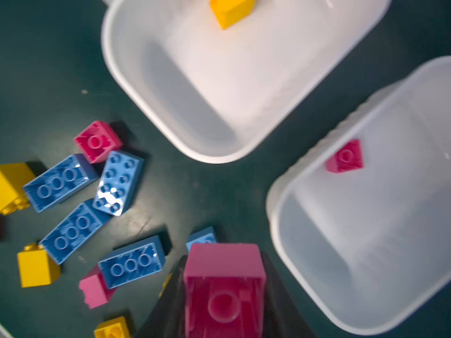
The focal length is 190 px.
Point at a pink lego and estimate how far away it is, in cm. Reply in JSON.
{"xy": [224, 273], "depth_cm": 7.4}
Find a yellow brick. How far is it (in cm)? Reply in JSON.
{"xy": [39, 269], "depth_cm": 21.7}
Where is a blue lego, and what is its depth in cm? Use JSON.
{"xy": [71, 174], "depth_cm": 21.0}
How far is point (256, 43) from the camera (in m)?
0.225
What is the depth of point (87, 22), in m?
0.221
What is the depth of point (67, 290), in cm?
23.4
